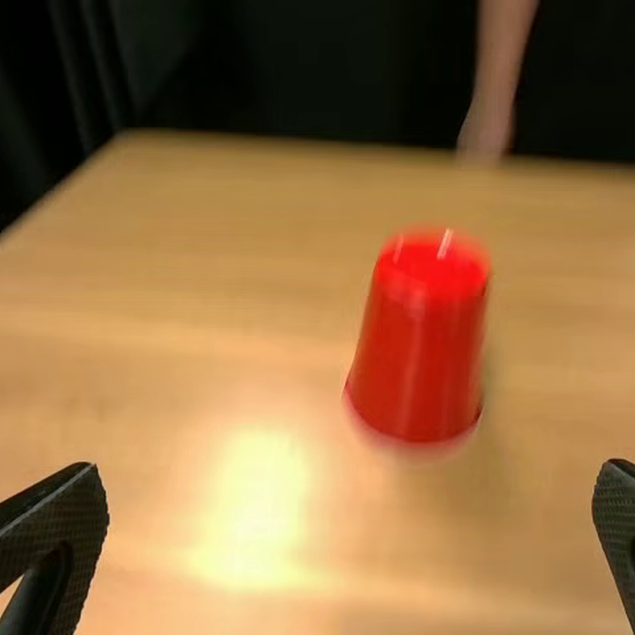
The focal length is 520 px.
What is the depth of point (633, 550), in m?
0.072
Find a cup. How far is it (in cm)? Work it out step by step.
Pixel: (414, 376)
Edge pixels: (360, 333), (482, 339)
Size in pixels = sqrt((482 - 360)^2 + (339 - 333)^2) = 122 px
Physical size ≈ 7.0 cm
Distance = focal length * physical size / size in pixels = 520 * 7.0 / 122 = 29.8 cm
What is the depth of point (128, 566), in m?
0.270
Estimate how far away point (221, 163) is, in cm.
61.9
